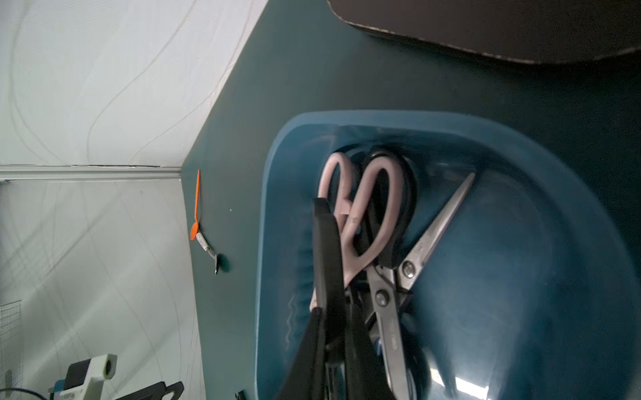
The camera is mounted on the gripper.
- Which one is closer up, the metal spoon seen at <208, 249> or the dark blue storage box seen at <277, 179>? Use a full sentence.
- Comparing the metal spoon seen at <208, 249> with the dark blue storage box seen at <277, 179>, the nearer to the camera is the dark blue storage box.
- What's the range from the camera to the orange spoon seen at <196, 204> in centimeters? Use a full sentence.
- The depth of the orange spoon seen at <196, 204> is 57.2 centimetres.
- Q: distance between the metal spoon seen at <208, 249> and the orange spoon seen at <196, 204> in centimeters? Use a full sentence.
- The vector from the metal spoon seen at <208, 249> to the orange spoon seen at <196, 204> has a length of 13.5 centimetres.
